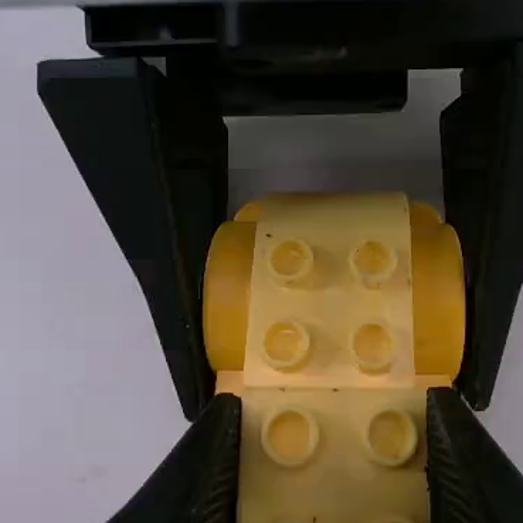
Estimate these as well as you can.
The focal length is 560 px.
<question>how far is the hand from the yellow block at <342, 481> at the finger tips</question>
<answer>Looks like 9 millimeters.</answer>
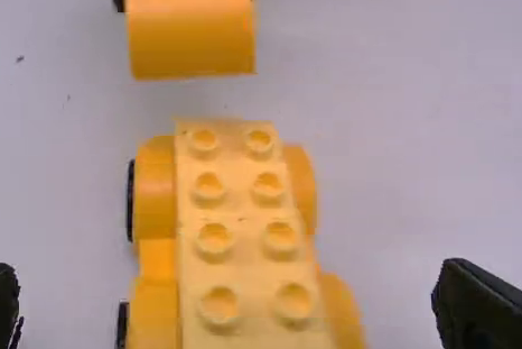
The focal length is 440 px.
<question>how far is the hand from the held block at <189, 19> at the finger tips</question>
<answer>Looks like 62 millimeters.</answer>
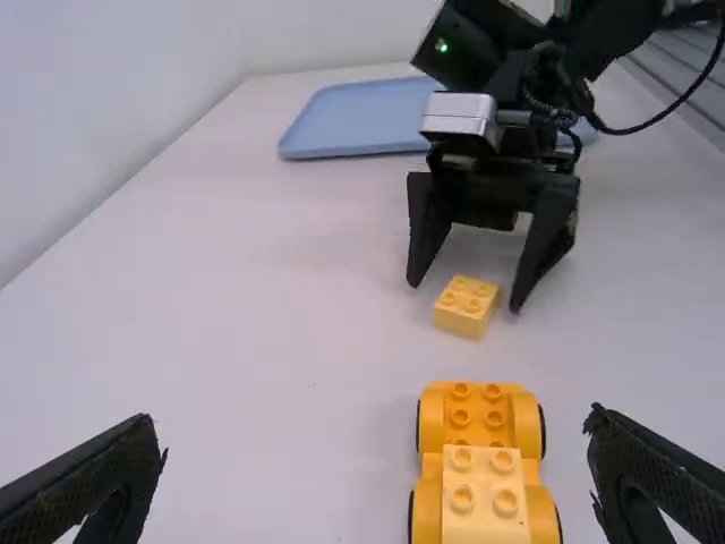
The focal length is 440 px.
<question>how far is the hand from the paler yellow block at <485, 500> at the finger tips</question>
<answer>Looks like 100 millimeters.</answer>
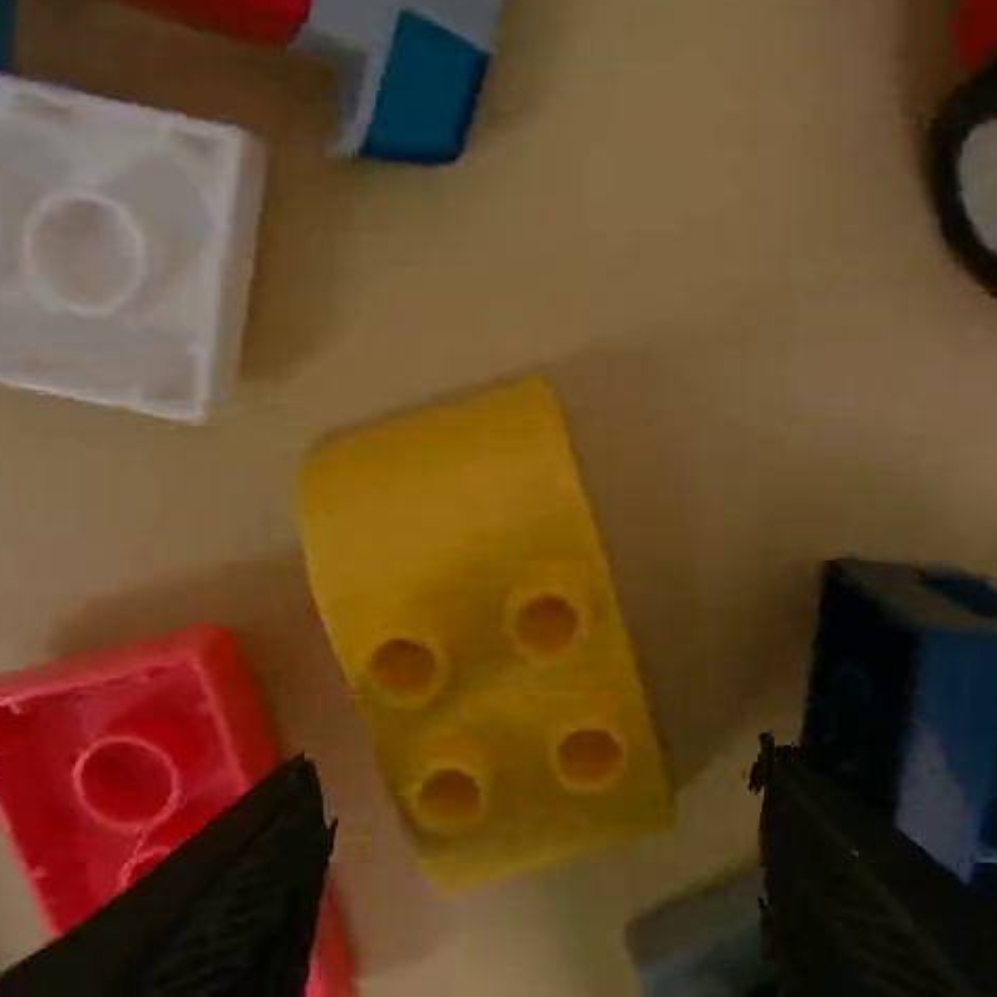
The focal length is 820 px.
<question>how far is the hand from the white block at <43, 229> at the finger tips</question>
<answer>Looks like 85 millimeters.</answer>
